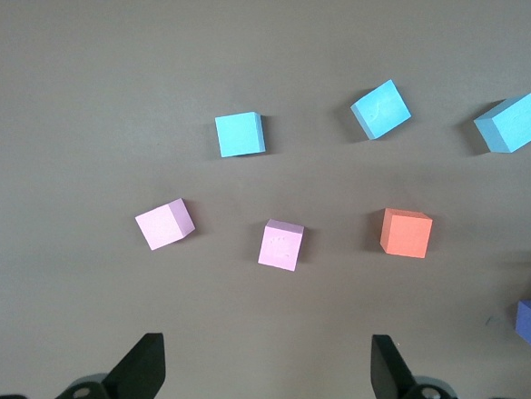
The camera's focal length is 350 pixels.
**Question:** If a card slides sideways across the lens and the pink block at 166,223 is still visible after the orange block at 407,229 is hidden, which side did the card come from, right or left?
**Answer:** Right

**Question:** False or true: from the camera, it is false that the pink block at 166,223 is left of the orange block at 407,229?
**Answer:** False

